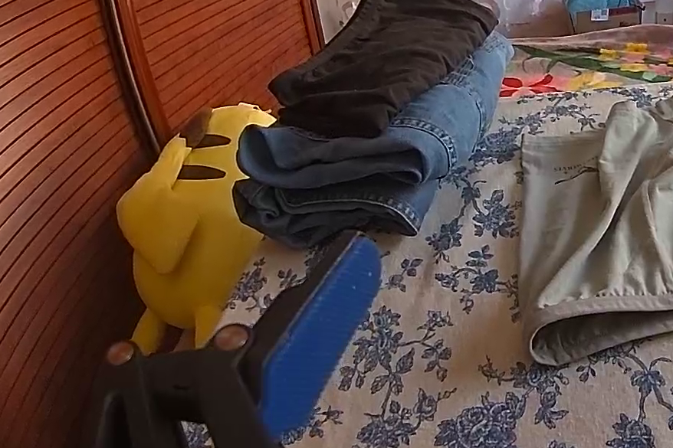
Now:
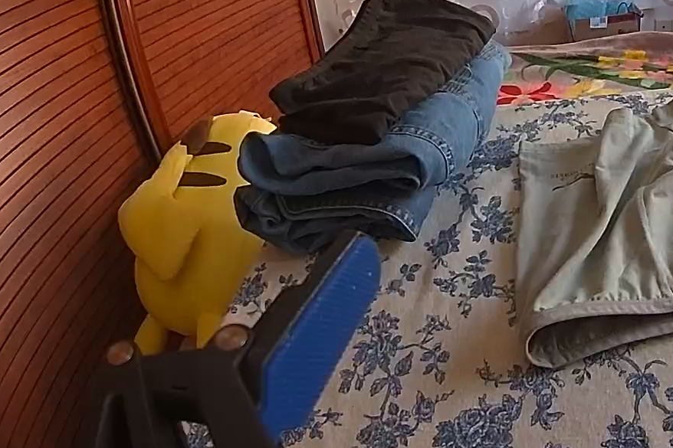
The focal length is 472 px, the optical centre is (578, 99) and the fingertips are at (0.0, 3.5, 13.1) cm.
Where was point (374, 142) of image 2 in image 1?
[375, 135]
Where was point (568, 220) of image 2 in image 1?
[571, 215]
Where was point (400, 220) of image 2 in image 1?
[401, 214]
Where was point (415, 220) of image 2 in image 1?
[416, 214]
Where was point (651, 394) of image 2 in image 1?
[657, 391]
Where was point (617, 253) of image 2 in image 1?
[622, 248]
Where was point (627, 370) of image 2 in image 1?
[632, 367]
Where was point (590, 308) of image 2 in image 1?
[595, 304]
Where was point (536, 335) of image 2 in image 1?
[540, 332]
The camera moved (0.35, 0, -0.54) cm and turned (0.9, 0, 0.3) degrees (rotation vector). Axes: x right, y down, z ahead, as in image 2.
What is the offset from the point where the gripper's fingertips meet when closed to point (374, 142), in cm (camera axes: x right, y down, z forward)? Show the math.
In image 1: (375, 135)
Lens distortion: too large to triangulate
Depth ≈ 30.8 cm
Right of the camera ≈ -14.3 cm
Down from the camera ≈ 3.0 cm
Offset = (right, down, depth) − fingertips = (-14.3, 3.0, 30.8) − (0.0, 3.5, 13.1) = (-14.3, -0.5, 17.7) cm
Between the fingers? no
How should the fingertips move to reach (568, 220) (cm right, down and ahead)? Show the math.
In image 1: (571, 215)
Lens distortion: small
With the camera's turn undone = (571, 215) rotated by (-0.9, 0, -0.3) degrees = (572, 223)
Shift in x = 572 − 568 = 4 px, too small to triangulate
Depth ≈ 35.5 cm
Right of the camera ≈ -0.8 cm
Down from the camera ≈ 9.4 cm
Offset = (right, down, depth) − fingertips = (-0.8, 9.4, 35.5) − (0.0, 3.5, 13.1) = (-0.8, 5.9, 22.4) cm
Between the fingers? no
